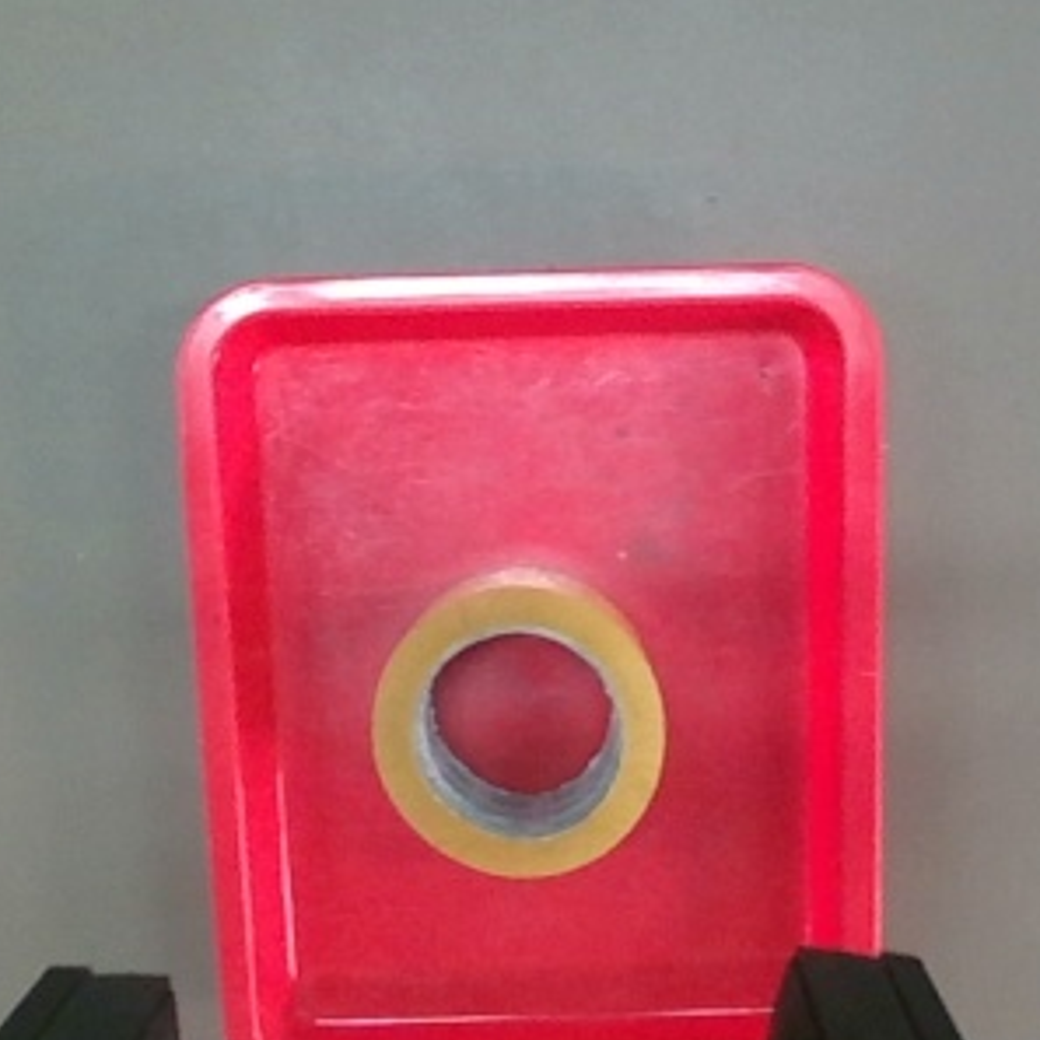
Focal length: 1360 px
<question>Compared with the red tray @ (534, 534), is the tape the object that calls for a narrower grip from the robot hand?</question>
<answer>Yes</answer>
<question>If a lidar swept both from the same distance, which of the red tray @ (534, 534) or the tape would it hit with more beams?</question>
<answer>The red tray</answer>
